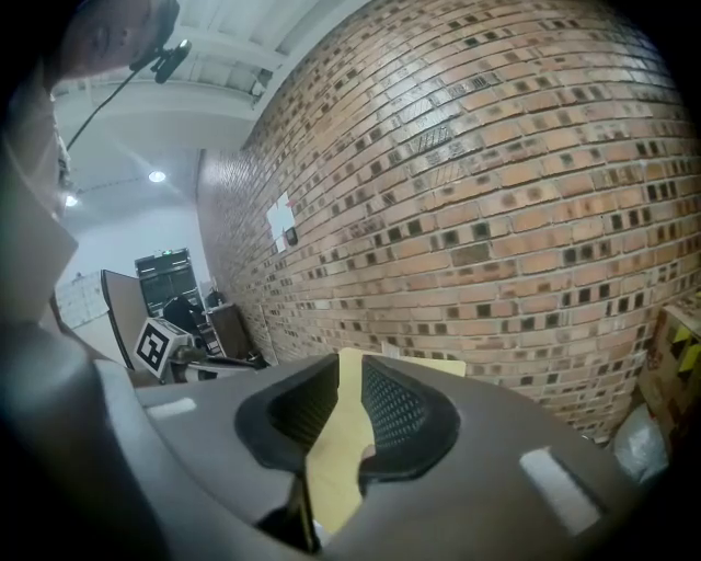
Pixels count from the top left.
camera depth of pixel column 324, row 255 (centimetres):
80.2
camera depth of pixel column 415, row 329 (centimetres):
59.6
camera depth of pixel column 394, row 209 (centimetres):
53.2
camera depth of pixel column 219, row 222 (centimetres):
209.1
